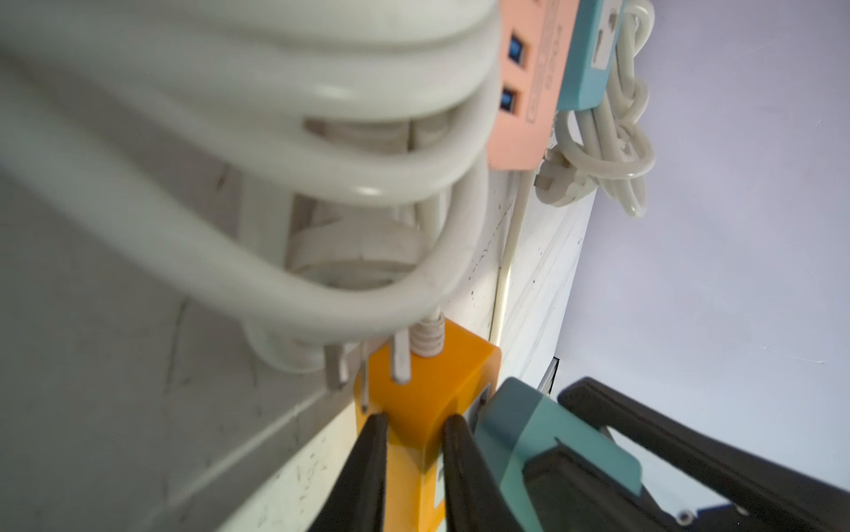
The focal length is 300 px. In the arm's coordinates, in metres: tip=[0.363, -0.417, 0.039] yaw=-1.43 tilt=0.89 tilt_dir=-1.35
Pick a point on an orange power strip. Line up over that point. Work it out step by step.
Orange power strip: pixel (538, 23)
Where the gripper would land: (419, 430)
Error right in the image ≈ 0.036 m
Error up in the image ≈ 0.106 m
Image right, in the arm's axes = (cos(yaw), sin(yaw)) = (cos(-1.43), sin(-1.43)) = (0.140, -0.990)
Image up, in the arm's axes = (-sin(yaw), cos(yaw)) = (0.990, 0.140)
Move = error right × image right + error up × image up = 0.036 × (0.140, -0.990) + 0.106 × (0.990, 0.140) = (0.110, -0.021) m
New position = tip + move = (0.363, -0.417) + (0.110, -0.021) = (0.473, -0.438) m
Length of the move = √(0.110² + (-0.021)²) = 0.112 m
Lined up to begin with (within 0.02 m)? 0.112 ≥ 0.02, so no
